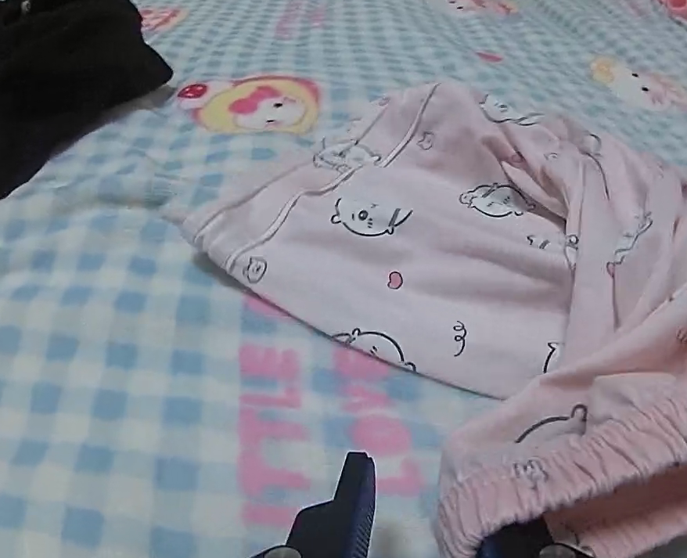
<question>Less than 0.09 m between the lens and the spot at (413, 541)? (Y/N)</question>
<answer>N.</answer>
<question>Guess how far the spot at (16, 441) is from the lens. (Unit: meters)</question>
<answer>0.148 m.</answer>
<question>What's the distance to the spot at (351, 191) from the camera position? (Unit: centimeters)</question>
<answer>22.7 cm.</answer>
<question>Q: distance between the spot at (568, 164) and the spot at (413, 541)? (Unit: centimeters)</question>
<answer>16.8 cm.</answer>
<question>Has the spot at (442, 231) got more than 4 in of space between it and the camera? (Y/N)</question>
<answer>Y.</answer>
